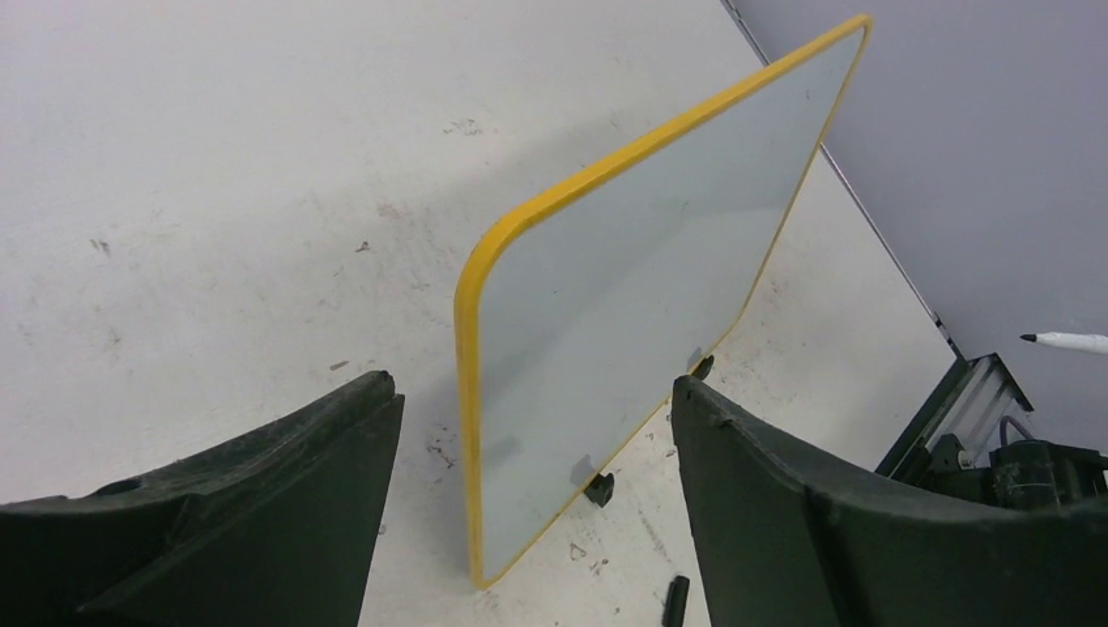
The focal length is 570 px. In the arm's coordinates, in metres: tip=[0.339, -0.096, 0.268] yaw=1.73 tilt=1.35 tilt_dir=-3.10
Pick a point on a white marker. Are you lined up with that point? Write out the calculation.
White marker: pixel (1064, 340)
Going straight down, the gripper lands at: (356, 498)
Gap right in the image: about 0.285 m
Gap up in the image: about 0.066 m
Image right, in the arm's axes = (cos(yaw), sin(yaw)) = (cos(1.73), sin(1.73)) = (-0.159, 0.987)
Image up, in the arm's axes = (-sin(yaw), cos(yaw)) = (-0.987, -0.159)
Move = gap right * image right + gap up * image up = 0.285 * (-0.159, 0.987) + 0.066 * (-0.987, -0.159) = (-0.110, 0.271) m
Goal = tip + move = (0.339, -0.096) + (-0.110, 0.271) = (0.229, 0.175) m
Length of the move = sqrt((-0.110)^2 + 0.271^2) = 0.292 m
Lined up (within 0.02 m)? 0.292 >= 0.02, so no
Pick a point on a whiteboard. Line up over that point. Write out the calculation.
Whiteboard: pixel (605, 284)
Going straight down, the gripper lands at: (356, 498)
Gap right in the image: about 0.055 m
Gap up in the image: about 0.068 m
Image right, in the arm's axes = (cos(yaw), sin(yaw)) = (cos(1.73), sin(1.73)) = (-0.159, 0.987)
Image up, in the arm's axes = (-sin(yaw), cos(yaw)) = (-0.987, -0.159)
Move = gap right * image right + gap up * image up = 0.055 * (-0.159, 0.987) + 0.068 * (-0.987, -0.159) = (-0.076, 0.043) m
Goal = tip + move = (0.339, -0.096) + (-0.076, 0.043) = (0.263, -0.053) m
Length of the move = sqrt((-0.076)^2 + 0.043^2) = 0.087 m
Already lined up (within 0.02 m)? 0.087 >= 0.02, so no
